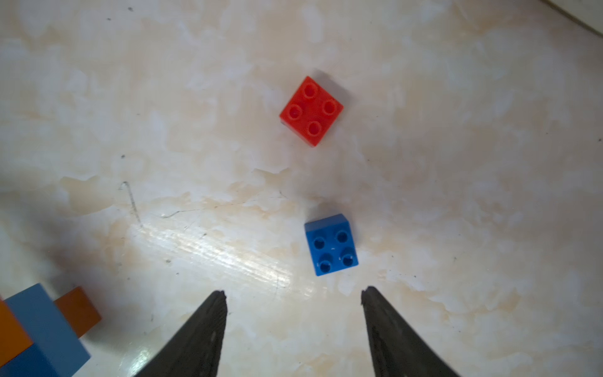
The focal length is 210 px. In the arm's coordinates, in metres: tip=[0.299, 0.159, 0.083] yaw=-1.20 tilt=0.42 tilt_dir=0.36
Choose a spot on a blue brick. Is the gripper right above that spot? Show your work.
Blue brick: at (331, 244)
Going straight down, the gripper lands at: (296, 246)
Gap right in the picture: about 0.024 m
Gap up in the picture: about 0.008 m
Picture right, in the arm's axes = (cos(yaw), sin(yaw)) = (cos(-1.20), sin(-1.20)) = (0.362, -0.932)
Picture up, in the arm's axes = (-sin(yaw), cos(yaw)) = (0.932, 0.362)
Move = gap right * picture right + gap up * picture up = 0.024 * (0.362, -0.932) + 0.008 * (0.932, 0.362) = (0.016, -0.019) m
New position = tip + move = (0.299, 0.159) + (0.016, -0.019) = (0.315, 0.140) m
Distance to move = sqrt(0.016^2 + (-0.019)^2) = 0.025 m
Lined up (within 0.02 m)? 0.025 >= 0.02, so no
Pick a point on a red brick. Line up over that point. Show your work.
Red brick: at (312, 110)
Going straight down, the gripper lands at: (296, 246)
Gap right in the picture: about 0.010 m
Gap up in the picture: about 0.095 m
Picture right, in the arm's axes = (cos(yaw), sin(yaw)) = (cos(-1.20), sin(-1.20)) = (0.362, -0.932)
Picture up, in the arm's axes = (-sin(yaw), cos(yaw)) = (0.932, 0.362)
Move = gap right * picture right + gap up * picture up = 0.010 * (0.362, -0.932) + 0.095 * (0.932, 0.362) = (0.092, 0.025) m
New position = tip + move = (0.299, 0.159) + (0.092, 0.025) = (0.391, 0.184) m
Distance to move = sqrt(0.092^2 + 0.025^2) = 0.095 m
Already lined up (within 0.02 m)? 0.095 >= 0.02, so no
